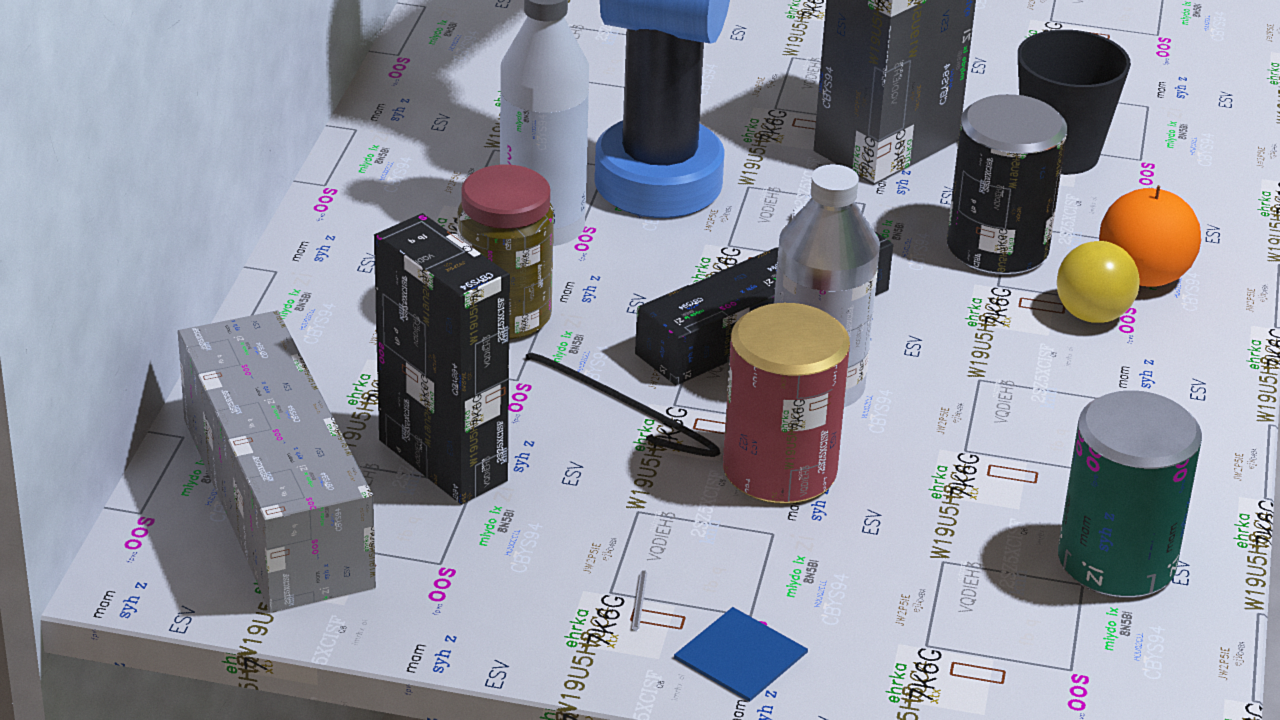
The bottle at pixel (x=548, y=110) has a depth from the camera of 1.97 meters.
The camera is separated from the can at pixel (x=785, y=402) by 1.76 meters.
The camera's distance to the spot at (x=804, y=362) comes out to 1.75 meters.
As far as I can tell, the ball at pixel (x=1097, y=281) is 1.95 meters from the camera.
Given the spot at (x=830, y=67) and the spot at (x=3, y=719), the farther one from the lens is the spot at (x=3, y=719).
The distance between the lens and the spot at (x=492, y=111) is 2.18 meters.
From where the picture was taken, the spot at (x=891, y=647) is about 1.71 meters away.
